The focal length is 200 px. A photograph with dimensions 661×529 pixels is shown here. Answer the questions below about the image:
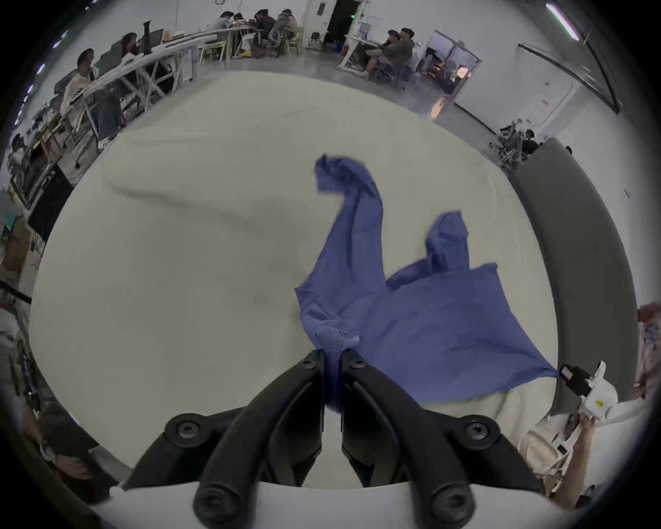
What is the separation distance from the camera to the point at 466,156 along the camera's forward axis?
2.324 feet

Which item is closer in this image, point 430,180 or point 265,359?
point 265,359

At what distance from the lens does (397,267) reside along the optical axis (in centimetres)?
34.2

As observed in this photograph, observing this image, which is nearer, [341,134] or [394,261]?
[394,261]

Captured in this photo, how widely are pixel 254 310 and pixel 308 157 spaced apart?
341 millimetres

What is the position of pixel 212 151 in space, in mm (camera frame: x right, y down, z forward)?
(-271, -262, 347)

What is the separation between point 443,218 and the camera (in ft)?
1.383

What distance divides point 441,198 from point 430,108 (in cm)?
411.5

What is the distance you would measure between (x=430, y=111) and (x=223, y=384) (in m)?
4.419

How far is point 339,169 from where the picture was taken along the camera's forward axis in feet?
1.289

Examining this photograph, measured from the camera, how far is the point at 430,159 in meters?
0.552

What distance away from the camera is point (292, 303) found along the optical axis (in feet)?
0.897

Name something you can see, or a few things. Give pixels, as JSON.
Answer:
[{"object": "blue shirt", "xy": [421, 321]}]

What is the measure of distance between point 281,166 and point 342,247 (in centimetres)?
21.9

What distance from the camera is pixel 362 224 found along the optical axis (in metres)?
0.354

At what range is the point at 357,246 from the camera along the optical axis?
13.20 inches

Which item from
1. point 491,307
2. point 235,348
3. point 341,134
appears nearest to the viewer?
point 235,348

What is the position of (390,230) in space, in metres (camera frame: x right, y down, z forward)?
(0.117, -0.068, 0.371)
